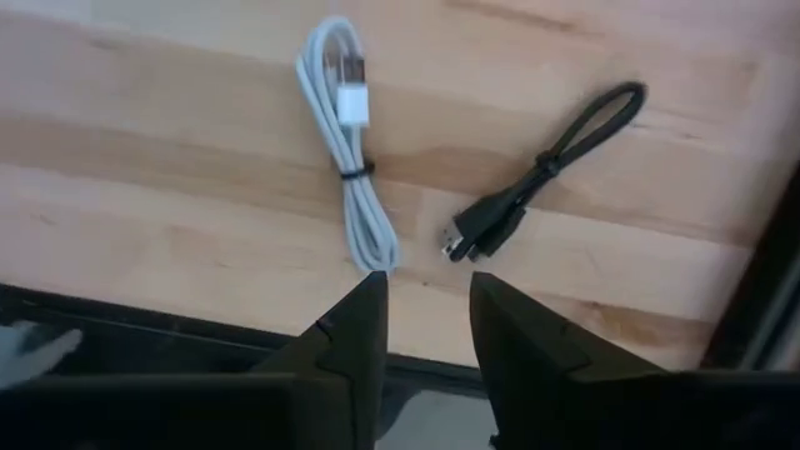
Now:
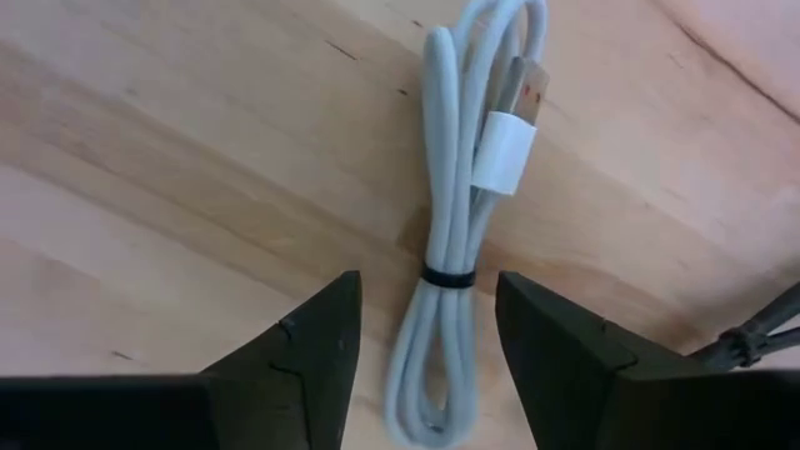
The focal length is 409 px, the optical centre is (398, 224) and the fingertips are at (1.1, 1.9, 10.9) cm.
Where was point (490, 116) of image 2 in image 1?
[336, 90]
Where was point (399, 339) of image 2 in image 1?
[345, 217]
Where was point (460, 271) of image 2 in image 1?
[354, 169]
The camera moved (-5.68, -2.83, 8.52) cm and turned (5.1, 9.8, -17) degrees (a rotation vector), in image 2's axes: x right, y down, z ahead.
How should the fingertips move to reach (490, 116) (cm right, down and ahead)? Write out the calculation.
Match in image 1: (336, 90)
Lens distortion: small
Without the rotation = (336, 90) rotated by (-5.1, -9.8, 17) degrees = (303, 103)
Disparity in x = 303 - 490 = -187 px
Pixels from centre = 303 - 398 = -95 px
Depth = (focal length × move right - pixels from centre × move ahead) / disparity = (409 × (-5.68) - (-95) × 8.52) / (-187) = (-2323.12 - (-809.4)) / (-187) = -1513.72 / (-187) = 8.1 cm
Right of the camera = (x - centre x) × depth / focal length = (490 - 398) × 8.1 / 409 = 1.8 cm
Down from the camera = (y - centre y) × depth / focal length = (116 - 224) × 8.1 / 409 = -2.1 cm
From the fingertips = (right, down, depth) - fingertips = (1.8, -2.1, 8.1) - (1.1, 1.9, 10.9) = (0.7, -4.0, -2.8) cm
Between the fingers? no
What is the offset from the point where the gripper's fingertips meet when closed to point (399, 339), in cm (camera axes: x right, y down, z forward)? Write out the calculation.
Match in image 1: (345, 217)
Lens distortion: small
Without the rotation = (345, 217) rotated by (-5.1, -9.8, 17) degrees = (272, 227)
Disparity in x = 272 - 399 = -127 px
Pixels from centre = 272 - 398 = -126 px
Depth = (focal length × move right - pixels from centre × move ahead) / disparity = (409 × (-5.68) - (-126) × 8.52) / (-127) = (-2323.12 - (-1073.52)) / (-127) = -1249.6 / (-127) = 9.8 cm
Right of the camera = (x - centre x) × depth / focal length = (399 - 398) × 9.8 / 409 = 0.0 cm
Down from the camera = (y - centre y) × depth / focal length = (339 - 224) × 9.8 / 409 = 2.8 cm
From the fingertips = (right, down, depth) - fingertips = (0.0, 2.8, 9.8) - (1.1, 1.9, 10.9) = (-1.1, 0.9, -1.1) cm
Between the fingers? yes
